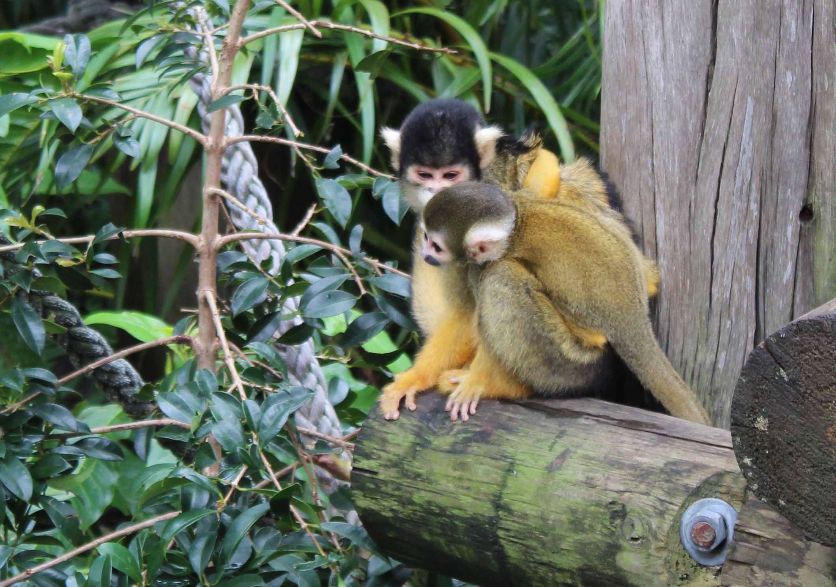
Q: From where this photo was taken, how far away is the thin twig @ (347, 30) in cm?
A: 66.3
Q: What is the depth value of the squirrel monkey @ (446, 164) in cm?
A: 78.6
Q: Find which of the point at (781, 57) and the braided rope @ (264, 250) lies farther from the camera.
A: braided rope @ (264, 250)
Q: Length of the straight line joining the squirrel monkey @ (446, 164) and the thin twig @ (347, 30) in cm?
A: 15.2
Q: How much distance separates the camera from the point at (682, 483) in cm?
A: 54.5
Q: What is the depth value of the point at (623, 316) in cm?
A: 65.9
